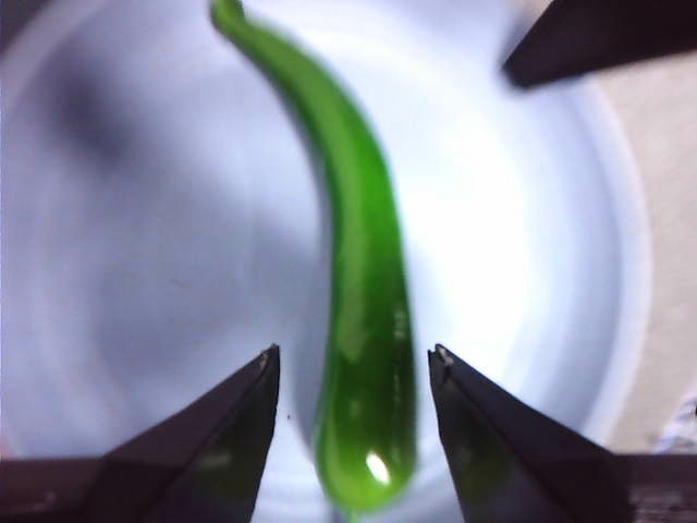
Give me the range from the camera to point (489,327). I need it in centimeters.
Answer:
23.1 centimeters or so.
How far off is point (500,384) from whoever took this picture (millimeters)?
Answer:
The camera is 232 millimeters from point (500,384).
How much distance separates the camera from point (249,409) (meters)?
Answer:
Around 0.103 meters.
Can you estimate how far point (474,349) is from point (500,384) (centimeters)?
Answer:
It comes to 2.1 centimeters.
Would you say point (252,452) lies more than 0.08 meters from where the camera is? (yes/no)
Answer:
yes
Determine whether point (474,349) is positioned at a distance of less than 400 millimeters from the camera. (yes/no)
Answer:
yes
